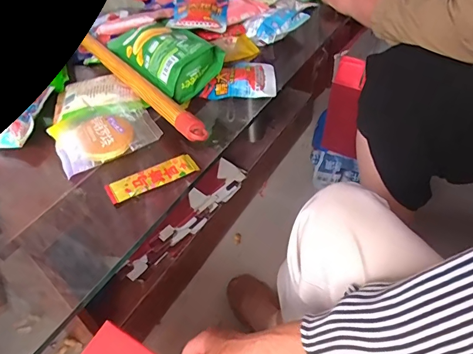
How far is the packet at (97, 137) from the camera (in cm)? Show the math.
Opposite edges: (56, 153), (149, 113)
True size: about 13.6 cm
Apparent size = sqrt((149 - 56)^2 + (153 - 113)^2) = 101 px
Focal length: about 390 px
Distance from the camera = focal length * true size / apparent size = 390 * 13.6 / 101 = 52.5 cm
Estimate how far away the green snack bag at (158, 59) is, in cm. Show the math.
Opposite edges: (128, 31), (203, 89)
True size: about 14.7 cm
Apparent size = sqrt((203 - 128)^2 + (89 - 31)^2) = 95 px
Distance from the camera = focal length * true size / apparent size = 390 * 14.7 / 95 = 60.3 cm
